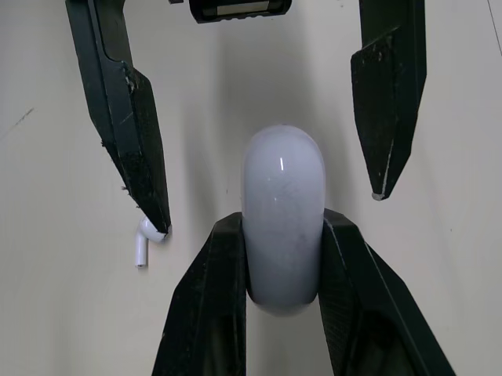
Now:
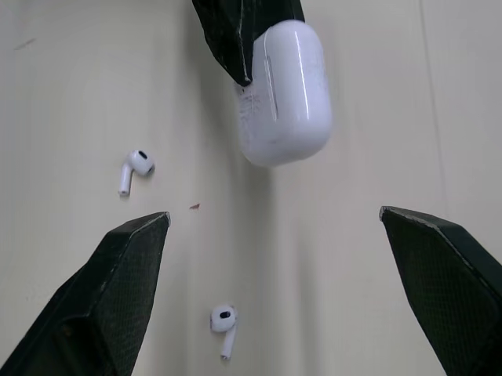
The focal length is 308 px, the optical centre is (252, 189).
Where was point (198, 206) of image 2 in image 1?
hidden
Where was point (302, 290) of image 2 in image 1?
hidden
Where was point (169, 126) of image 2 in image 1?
[180, 181]
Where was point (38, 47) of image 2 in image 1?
[39, 121]
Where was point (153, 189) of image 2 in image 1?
[172, 255]
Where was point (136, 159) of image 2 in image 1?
[147, 227]
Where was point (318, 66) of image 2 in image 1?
moved
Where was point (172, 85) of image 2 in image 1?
[179, 134]
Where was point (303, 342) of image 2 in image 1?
out of view
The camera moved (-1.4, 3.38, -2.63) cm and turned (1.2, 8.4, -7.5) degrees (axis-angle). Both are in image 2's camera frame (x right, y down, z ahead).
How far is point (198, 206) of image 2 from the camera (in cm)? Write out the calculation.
Same point in image 1: hidden, so can't triangulate
Estimated depth ≈ 20.0 cm
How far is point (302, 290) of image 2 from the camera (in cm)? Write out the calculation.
Same point in image 1: hidden, so can't triangulate
Estimated depth ≈ 20.8 cm
